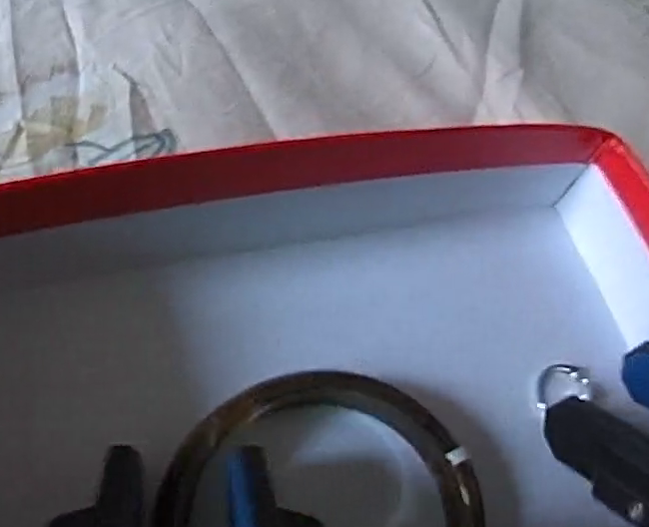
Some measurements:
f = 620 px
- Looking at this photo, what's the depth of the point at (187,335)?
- 0.141 metres.
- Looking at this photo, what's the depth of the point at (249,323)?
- 0.147 metres.
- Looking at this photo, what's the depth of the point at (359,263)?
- 0.168 metres.
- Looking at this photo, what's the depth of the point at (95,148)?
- 0.168 metres.
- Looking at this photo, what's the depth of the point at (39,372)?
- 0.124 metres.
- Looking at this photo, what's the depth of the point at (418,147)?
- 0.152 metres.
